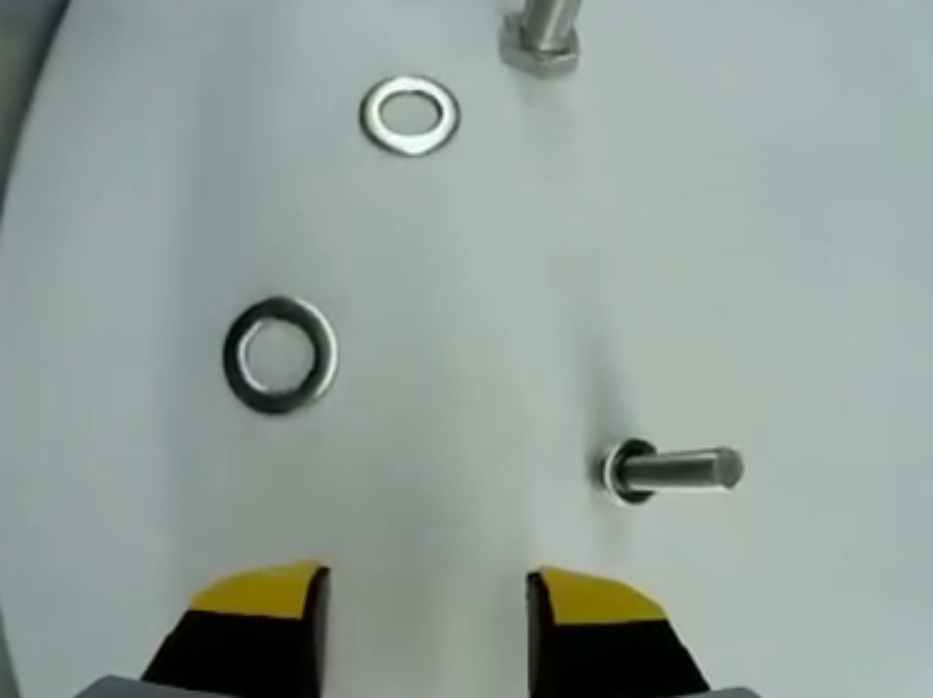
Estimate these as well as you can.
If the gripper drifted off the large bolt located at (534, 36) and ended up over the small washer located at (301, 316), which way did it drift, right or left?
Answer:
left
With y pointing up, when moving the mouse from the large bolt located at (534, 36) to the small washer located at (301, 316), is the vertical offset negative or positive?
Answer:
negative
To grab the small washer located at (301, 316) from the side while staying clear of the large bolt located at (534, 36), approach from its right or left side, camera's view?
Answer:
left
